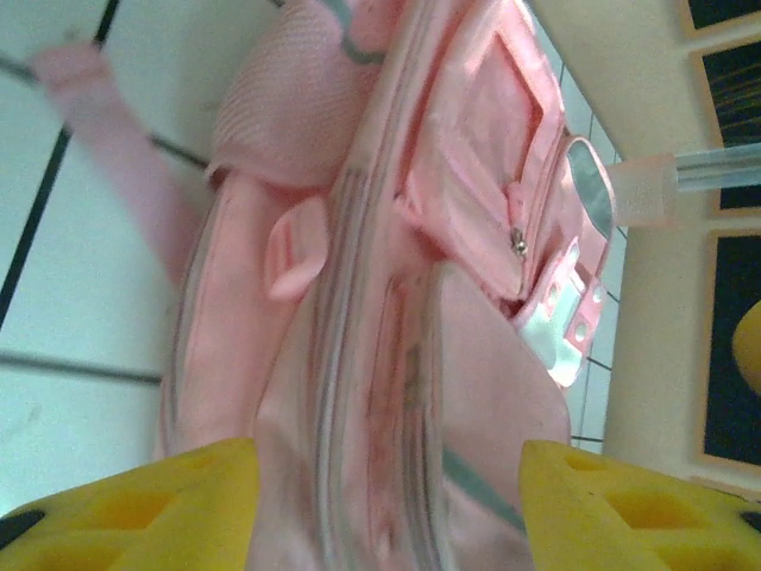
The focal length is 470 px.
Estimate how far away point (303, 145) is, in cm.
19.4
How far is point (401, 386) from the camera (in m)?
0.172
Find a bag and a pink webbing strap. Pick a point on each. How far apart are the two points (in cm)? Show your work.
Bag: pixel (395, 294), depth ≈ 19.6 cm
Pink webbing strap: pixel (75, 76), depth ≈ 17.9 cm
Gap in the image plane ≈ 15.0 cm
Depth gap = 19.6 - 17.9 = 1.7 cm
Straight-line distance = √(gap in the image plane² + depth gap²) = √(15.0² + 1.7²) = 15.1 cm
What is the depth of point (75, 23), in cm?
17.9
